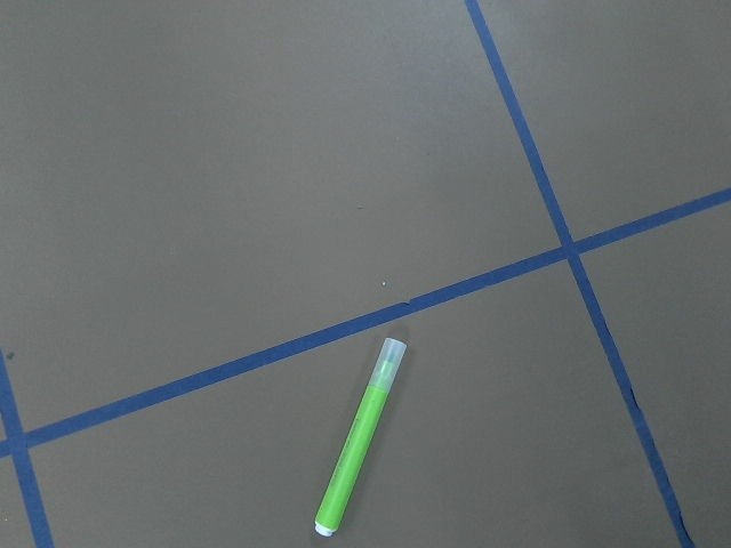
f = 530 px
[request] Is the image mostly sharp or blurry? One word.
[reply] Sharp
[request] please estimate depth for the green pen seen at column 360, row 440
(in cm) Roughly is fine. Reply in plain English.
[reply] Roughly 35 cm.
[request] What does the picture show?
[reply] A green marker with a pale, translucent cap lies on a grey surface marked with blue lines.
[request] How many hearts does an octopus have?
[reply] An octopus has three hearts.
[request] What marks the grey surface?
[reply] Crossing blue lines
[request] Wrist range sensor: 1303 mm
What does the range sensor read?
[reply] The wrist range sensor reads 1303 mm.
